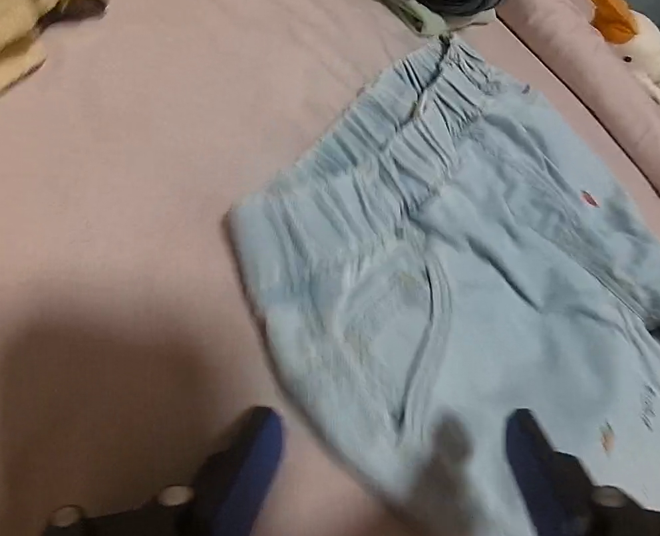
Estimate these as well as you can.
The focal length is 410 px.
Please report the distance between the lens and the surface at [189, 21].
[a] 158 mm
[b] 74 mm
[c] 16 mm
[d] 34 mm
[a] 158 mm
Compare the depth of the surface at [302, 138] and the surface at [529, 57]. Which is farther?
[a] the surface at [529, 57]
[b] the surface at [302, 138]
[a] the surface at [529, 57]
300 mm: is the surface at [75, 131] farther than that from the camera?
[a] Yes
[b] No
[b] No
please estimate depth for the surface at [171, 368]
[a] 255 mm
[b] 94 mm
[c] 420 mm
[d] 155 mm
[b] 94 mm
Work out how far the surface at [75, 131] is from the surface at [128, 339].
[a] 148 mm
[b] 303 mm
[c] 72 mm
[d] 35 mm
[c] 72 mm
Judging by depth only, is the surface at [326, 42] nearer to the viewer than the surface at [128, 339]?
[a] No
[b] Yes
[a] No
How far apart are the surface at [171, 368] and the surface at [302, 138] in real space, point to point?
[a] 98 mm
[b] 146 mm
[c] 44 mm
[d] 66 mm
[a] 98 mm
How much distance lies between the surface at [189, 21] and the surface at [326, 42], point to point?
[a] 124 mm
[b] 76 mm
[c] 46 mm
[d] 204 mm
[b] 76 mm
